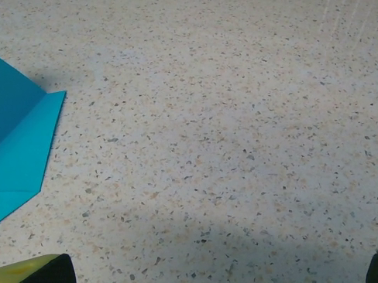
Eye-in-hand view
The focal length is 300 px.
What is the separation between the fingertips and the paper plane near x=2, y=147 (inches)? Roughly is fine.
approximately 8 inches
